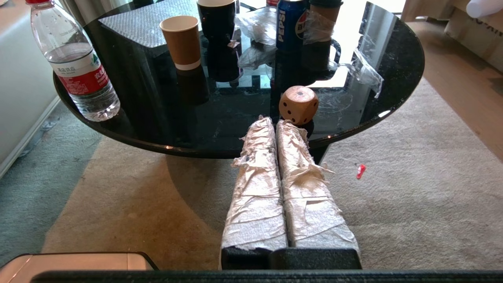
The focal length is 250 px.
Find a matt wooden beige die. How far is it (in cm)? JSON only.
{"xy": [299, 102], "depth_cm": 40.8}
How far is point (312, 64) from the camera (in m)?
0.59
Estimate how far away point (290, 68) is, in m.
0.58
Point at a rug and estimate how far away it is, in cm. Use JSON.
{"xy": [147, 203], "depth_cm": 85.1}
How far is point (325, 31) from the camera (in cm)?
61.0
